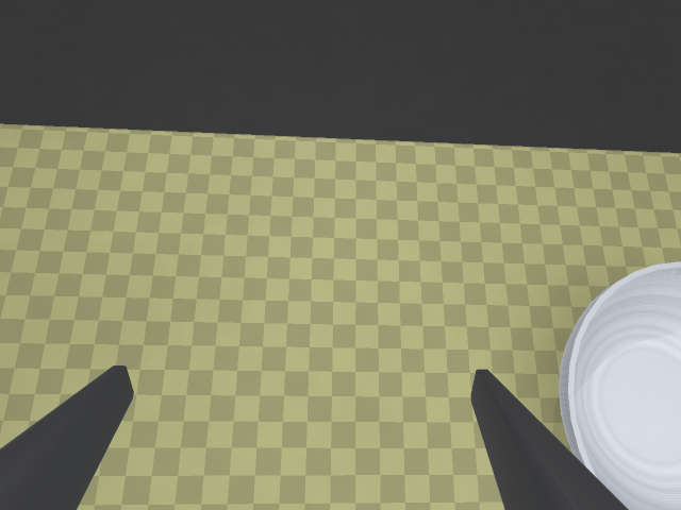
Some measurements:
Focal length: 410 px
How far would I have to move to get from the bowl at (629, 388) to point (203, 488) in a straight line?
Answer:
26.2 centimeters.
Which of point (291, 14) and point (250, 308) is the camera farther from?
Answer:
Point (291, 14).
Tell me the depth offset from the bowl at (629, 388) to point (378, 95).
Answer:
80.8 centimeters.
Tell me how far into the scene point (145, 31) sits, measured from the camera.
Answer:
107.1 centimeters.
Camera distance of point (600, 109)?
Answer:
109.4 centimeters.
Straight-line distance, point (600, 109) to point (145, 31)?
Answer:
122.1 centimeters.
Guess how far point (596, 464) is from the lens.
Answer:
23.2 centimeters.
